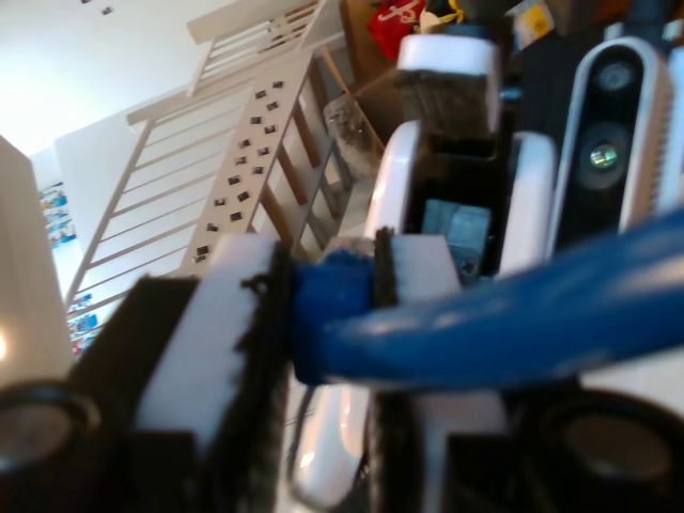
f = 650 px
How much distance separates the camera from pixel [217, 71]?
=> 446 cm
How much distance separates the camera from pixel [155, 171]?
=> 436 cm
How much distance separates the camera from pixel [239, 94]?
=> 458 cm
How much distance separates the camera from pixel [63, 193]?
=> 434 cm
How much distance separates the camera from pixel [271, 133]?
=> 441 cm
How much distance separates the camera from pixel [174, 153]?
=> 438 cm
